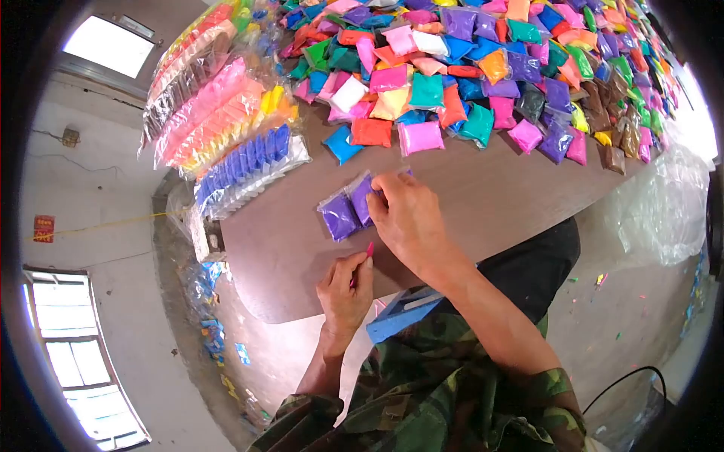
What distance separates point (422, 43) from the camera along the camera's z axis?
0.279 m

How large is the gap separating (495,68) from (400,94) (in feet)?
0.543

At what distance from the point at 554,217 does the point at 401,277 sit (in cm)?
27.3

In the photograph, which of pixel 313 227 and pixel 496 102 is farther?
pixel 313 227

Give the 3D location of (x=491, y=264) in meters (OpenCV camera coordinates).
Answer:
(0.182, 0.065, 0.318)

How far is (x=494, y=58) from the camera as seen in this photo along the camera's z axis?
26.2cm

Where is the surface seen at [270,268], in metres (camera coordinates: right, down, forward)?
(-0.211, 0.094, 0.436)

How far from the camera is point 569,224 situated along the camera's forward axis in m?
0.286

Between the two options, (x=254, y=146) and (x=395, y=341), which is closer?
(x=254, y=146)

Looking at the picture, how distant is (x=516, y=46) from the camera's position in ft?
0.815

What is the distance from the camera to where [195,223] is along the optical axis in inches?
46.96

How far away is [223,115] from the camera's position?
0.293m

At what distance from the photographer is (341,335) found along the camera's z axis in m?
0.325

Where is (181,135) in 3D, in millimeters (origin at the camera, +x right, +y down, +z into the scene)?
(-350, -159, 290)

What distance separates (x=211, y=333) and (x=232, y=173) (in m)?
1.705

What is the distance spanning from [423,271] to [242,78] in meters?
0.374

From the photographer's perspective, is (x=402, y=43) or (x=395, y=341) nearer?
(x=402, y=43)

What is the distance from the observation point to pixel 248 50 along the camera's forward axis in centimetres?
27.5

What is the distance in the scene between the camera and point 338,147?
0.376 m

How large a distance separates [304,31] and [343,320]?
1.934 ft

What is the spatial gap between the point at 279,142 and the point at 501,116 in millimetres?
365
